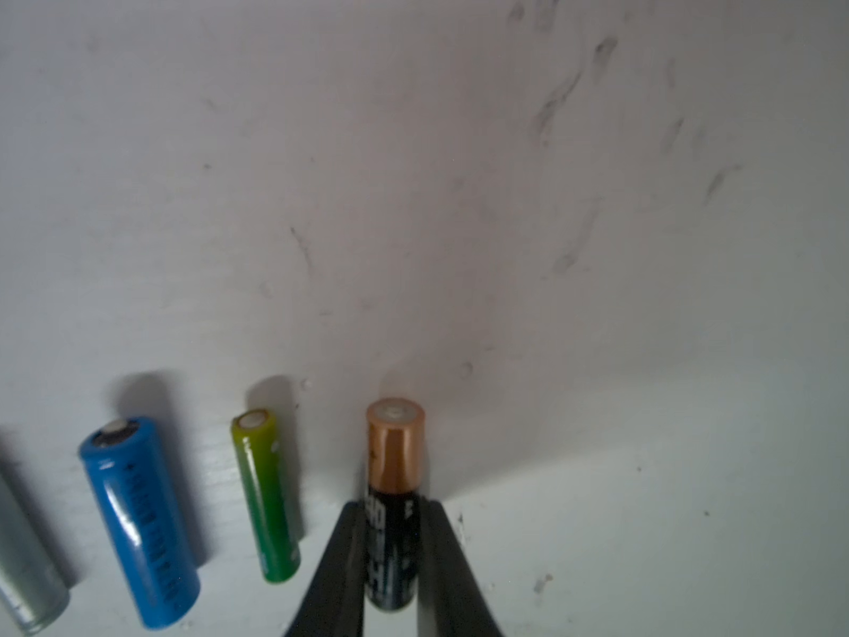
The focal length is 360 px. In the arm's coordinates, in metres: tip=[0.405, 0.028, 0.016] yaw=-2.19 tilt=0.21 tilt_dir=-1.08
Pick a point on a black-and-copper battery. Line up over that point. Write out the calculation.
Black-and-copper battery: at (393, 458)
Going straight down, the gripper lands at: (388, 520)
Offset right in the picture: about 0.001 m
Offset up in the picture: about 0.025 m
Picture right, in the arm's axes = (cos(yaw), sin(yaw)) = (cos(-2.19), sin(-2.19)) = (-0.580, -0.814)
Picture up, in the arm's axes = (-sin(yaw), cos(yaw)) = (0.814, -0.580)
Move = offset right * picture right + offset up * picture up = 0.001 * (-0.580, -0.814) + 0.025 * (0.814, -0.580) = (0.020, -0.015) m
Goal = tip + move = (0.405, 0.028) + (0.020, -0.015) = (0.425, 0.013) m
Distance to move = sqrt(0.020^2 + (-0.015)^2) = 0.025 m
Already lined up (within 0.02 m)? 0.025 >= 0.02, so no
